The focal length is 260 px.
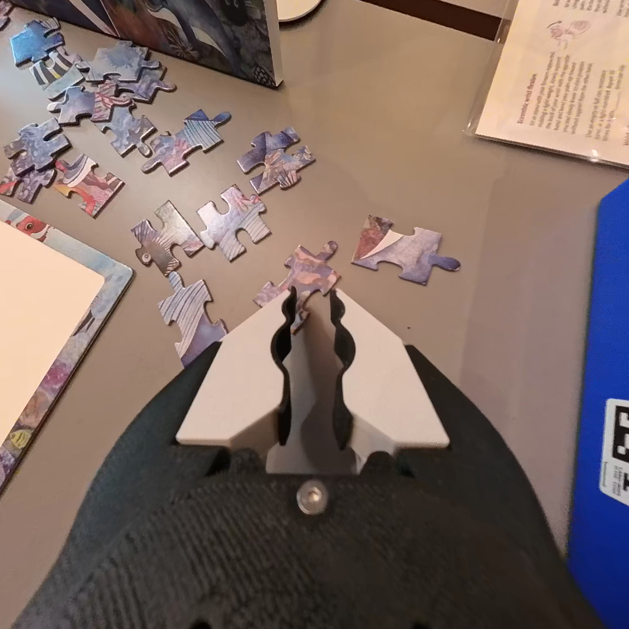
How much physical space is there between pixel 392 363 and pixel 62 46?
0.38 m

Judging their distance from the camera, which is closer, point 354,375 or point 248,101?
point 354,375

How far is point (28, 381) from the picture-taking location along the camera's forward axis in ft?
0.56

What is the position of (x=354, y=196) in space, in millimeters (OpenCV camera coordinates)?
(26, -77, 174)

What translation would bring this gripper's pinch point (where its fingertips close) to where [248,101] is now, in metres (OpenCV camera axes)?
(-0.050, -0.145, 0.045)

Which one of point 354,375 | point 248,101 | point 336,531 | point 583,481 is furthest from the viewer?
point 248,101

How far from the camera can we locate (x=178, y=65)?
0.693ft

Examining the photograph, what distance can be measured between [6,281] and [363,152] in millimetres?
268

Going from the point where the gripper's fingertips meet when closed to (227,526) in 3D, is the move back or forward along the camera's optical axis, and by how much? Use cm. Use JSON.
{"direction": "back", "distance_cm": 10.7}

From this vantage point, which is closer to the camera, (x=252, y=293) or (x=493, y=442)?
(x=493, y=442)

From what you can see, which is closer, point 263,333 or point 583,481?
point 263,333

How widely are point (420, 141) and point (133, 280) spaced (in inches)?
8.45

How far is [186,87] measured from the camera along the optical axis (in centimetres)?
20.6

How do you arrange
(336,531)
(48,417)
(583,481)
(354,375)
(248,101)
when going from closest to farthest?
(336,531), (354,375), (583,481), (48,417), (248,101)

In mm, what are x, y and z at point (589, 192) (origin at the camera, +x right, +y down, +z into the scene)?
(163, -72, 157)

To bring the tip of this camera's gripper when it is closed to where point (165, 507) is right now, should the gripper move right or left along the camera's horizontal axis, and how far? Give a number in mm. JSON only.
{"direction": "left", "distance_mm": 27}

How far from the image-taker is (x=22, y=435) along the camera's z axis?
0.17 metres

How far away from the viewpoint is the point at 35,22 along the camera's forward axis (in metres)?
0.24

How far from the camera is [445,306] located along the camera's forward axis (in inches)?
6.07

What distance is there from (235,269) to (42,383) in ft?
0.48

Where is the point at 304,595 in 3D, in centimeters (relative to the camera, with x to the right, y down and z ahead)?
(-0.2, 4.2, 3.9)

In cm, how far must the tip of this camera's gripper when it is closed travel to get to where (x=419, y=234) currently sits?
7.4

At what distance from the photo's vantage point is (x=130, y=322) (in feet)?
0.57

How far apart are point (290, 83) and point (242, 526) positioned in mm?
257

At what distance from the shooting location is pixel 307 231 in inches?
6.81

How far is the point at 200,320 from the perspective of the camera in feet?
0.55

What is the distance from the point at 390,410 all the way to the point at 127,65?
317mm
